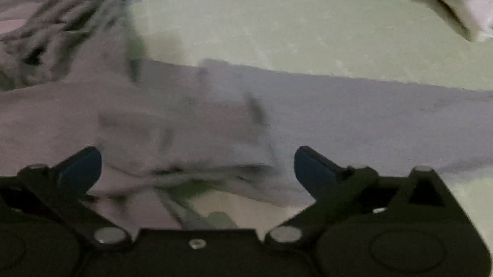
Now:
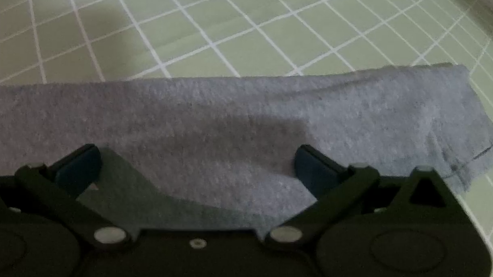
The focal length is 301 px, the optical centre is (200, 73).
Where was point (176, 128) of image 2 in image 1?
[430, 111]
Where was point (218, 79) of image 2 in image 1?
[440, 89]
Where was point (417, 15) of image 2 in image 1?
out of view
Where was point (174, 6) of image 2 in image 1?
[404, 44]
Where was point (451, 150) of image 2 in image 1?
out of view
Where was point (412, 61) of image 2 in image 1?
out of view
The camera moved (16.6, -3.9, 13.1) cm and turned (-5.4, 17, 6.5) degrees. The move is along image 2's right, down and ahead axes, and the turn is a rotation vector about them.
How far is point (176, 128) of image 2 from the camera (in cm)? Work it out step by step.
In image 1: (430, 111)
Lens distortion: too large to triangulate
Depth ≈ 16.1 cm
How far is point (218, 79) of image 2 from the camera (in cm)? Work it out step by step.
In image 1: (440, 89)
Lens distortion: too large to triangulate
Depth ≈ 18.3 cm
